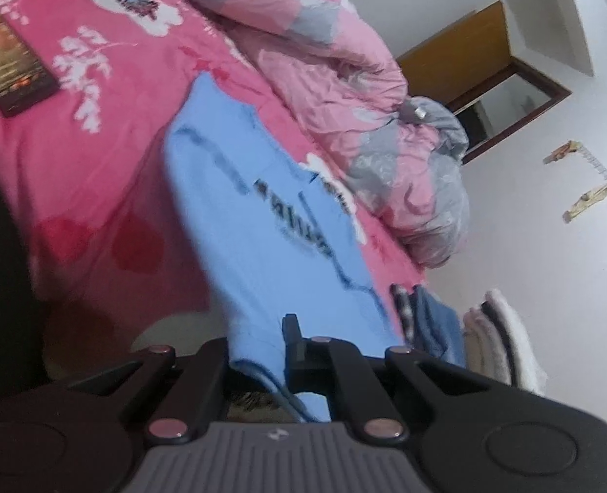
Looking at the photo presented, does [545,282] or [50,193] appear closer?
[50,193]

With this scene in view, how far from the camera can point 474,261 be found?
1964 mm

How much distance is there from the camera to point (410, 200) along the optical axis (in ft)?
3.38

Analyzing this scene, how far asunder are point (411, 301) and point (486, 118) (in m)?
3.50

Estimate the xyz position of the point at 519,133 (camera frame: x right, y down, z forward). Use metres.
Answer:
(1.572, -0.793, 2.209)

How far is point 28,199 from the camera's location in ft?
0.67

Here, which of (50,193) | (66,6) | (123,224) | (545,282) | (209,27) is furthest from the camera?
(545,282)

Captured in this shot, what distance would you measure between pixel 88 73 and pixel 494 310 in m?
0.92

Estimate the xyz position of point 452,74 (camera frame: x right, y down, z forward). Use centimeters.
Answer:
(125.7, -140.7, 260.6)

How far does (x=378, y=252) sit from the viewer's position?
87.5 cm

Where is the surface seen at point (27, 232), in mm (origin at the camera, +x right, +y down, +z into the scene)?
(-198, -9, 209)

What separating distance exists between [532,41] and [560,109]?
41.12 inches

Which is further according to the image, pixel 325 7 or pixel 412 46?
pixel 412 46

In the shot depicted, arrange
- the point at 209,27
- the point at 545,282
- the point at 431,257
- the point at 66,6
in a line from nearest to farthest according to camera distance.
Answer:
the point at 66,6
the point at 209,27
the point at 431,257
the point at 545,282

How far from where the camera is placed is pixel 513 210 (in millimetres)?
1958

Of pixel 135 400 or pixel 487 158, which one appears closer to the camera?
pixel 135 400

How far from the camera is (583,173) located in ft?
5.65

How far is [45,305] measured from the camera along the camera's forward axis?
0.23m

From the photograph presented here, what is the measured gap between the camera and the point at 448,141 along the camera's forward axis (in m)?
1.20

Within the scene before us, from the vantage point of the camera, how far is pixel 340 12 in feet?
2.84

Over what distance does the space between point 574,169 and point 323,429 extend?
2.46 metres

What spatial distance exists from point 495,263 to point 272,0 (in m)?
1.76

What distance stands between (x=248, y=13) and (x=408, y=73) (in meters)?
2.15
